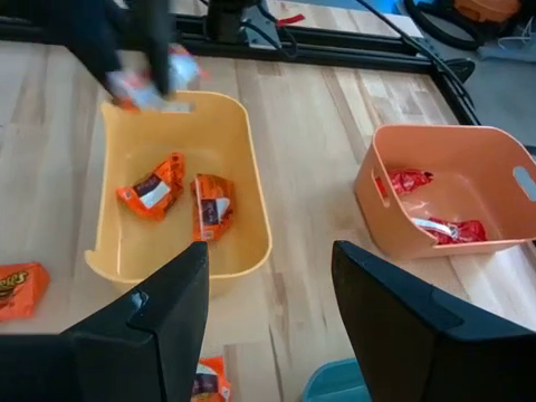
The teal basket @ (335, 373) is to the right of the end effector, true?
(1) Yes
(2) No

1

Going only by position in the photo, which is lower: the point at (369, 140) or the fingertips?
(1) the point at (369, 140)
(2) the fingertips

2

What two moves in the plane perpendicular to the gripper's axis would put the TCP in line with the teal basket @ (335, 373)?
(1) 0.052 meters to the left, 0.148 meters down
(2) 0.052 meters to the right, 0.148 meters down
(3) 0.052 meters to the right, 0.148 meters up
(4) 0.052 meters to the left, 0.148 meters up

2

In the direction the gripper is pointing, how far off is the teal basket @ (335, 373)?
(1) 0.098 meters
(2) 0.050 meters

1

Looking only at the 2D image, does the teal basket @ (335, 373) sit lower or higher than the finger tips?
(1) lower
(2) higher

1

